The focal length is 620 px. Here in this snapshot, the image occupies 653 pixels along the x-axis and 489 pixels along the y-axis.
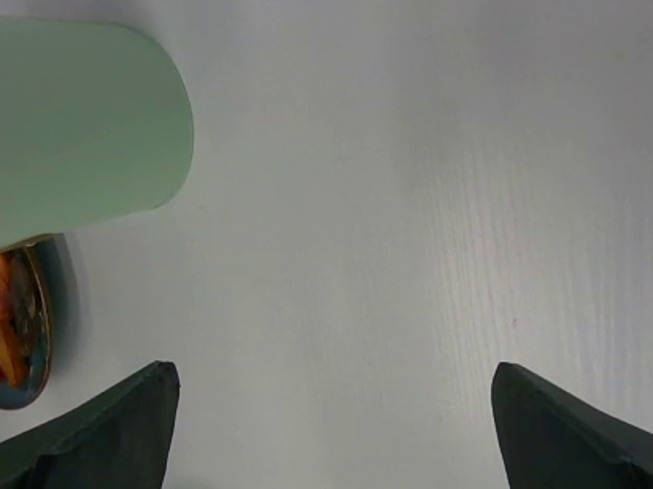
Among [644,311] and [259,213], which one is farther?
[259,213]

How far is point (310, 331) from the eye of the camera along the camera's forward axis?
1.111 feet

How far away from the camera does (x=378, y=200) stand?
0.297 metres

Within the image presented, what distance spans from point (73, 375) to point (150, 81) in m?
0.260

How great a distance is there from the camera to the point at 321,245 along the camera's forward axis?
1.051 feet

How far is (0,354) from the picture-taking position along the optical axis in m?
0.471

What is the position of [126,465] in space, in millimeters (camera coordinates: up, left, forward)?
(-41, 37, 113)

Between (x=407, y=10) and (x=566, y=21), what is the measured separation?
6.5 centimetres

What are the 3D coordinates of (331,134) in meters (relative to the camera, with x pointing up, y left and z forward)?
(0.052, -0.002, 0.302)

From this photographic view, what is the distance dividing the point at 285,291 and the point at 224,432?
0.398 feet

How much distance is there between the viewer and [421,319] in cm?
30.0

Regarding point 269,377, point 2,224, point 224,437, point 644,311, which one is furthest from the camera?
point 224,437

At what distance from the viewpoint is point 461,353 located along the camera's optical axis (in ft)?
0.959

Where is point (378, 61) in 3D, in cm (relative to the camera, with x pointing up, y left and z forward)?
(8.0, -2.3, 28.0)

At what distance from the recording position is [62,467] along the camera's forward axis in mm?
88

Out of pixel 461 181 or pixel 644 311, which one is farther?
pixel 461 181

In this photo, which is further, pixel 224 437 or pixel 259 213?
pixel 224 437

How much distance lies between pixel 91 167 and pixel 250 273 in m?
0.101

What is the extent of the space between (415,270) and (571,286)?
2.80 inches

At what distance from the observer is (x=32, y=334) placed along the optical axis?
456 millimetres

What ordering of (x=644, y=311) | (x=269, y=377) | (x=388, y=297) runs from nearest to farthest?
1. (x=644, y=311)
2. (x=388, y=297)
3. (x=269, y=377)

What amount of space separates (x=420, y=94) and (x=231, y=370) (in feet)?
0.669

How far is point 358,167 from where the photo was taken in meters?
0.298
